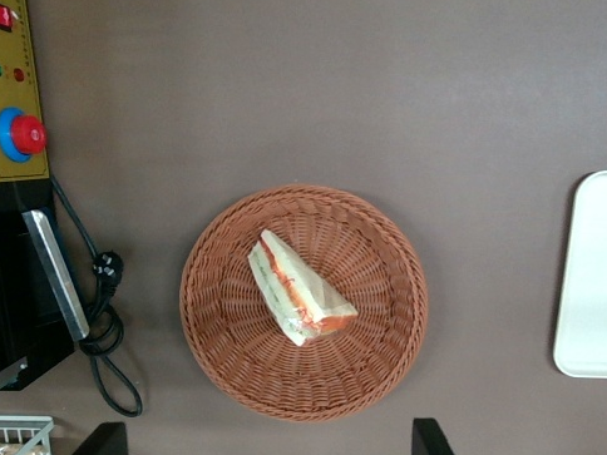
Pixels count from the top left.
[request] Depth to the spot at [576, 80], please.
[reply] around 55.4 cm
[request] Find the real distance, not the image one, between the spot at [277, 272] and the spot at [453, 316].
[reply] around 24.0 cm
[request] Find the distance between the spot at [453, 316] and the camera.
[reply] around 61.1 cm
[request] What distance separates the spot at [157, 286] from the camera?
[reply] around 64.1 cm
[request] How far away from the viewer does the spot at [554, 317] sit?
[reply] around 59.9 cm
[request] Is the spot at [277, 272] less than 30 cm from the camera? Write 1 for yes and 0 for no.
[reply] 0
